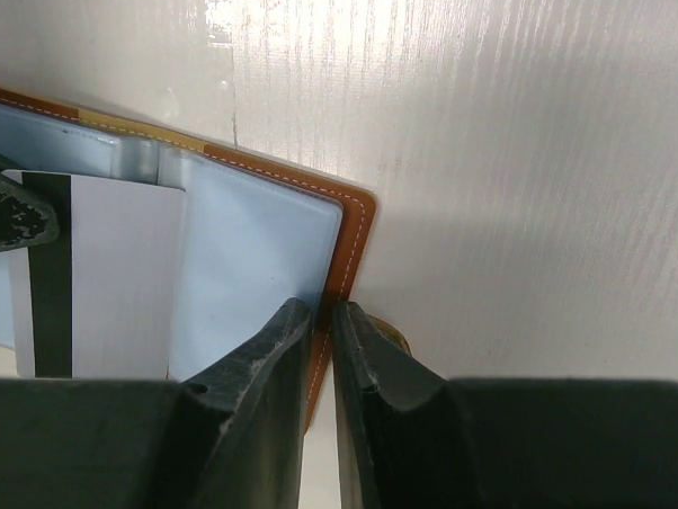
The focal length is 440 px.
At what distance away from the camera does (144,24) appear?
13.4cm

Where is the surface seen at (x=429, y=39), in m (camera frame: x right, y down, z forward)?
(0.025, -0.059, 0.121)

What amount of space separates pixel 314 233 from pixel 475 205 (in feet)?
0.16

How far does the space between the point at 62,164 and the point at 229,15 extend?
0.237 feet

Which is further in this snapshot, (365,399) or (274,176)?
(274,176)

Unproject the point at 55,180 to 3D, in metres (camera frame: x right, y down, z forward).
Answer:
(-0.090, -0.023, 0.137)

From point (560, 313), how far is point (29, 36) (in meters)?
0.20

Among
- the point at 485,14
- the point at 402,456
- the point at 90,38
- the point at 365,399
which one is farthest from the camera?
the point at 90,38

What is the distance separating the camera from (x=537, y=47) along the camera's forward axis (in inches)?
4.57

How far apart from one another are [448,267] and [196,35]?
0.11 m

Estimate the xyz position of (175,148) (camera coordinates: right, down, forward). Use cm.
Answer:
(-5.3, -3.5, 14.3)

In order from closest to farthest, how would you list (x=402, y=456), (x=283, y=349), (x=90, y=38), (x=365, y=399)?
(x=402, y=456) → (x=365, y=399) → (x=283, y=349) → (x=90, y=38)

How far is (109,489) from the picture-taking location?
0.03m

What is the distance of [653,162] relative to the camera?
4.74 inches

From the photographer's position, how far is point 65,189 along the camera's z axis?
0.456 feet

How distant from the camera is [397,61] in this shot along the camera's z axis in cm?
12.4

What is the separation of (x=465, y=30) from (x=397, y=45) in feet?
0.06

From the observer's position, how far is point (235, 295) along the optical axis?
15.6cm

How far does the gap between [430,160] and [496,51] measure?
33mm

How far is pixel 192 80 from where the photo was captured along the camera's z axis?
0.14 metres

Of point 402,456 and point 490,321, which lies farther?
point 490,321

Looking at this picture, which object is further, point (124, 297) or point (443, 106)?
point (124, 297)

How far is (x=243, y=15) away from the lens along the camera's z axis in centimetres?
12.7
